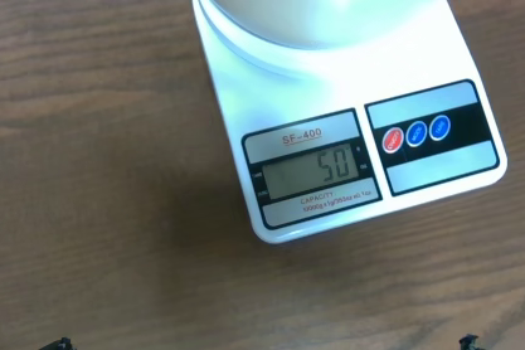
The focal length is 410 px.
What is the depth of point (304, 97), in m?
0.232
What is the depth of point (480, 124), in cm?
23.3
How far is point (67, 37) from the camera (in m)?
0.263
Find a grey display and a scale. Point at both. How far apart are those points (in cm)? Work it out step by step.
Grey display: at (324, 168), depth ≈ 22.7 cm
Scale: at (363, 131), depth ≈ 23.0 cm
Gap across the image ≈ 3.1 cm
Depth gap = 23.0 − 22.7 = 0.3 cm
Straight-line distance = √(gap across the image² + depth gap²) = √(3.1² + 0.3²) = 3.1 cm
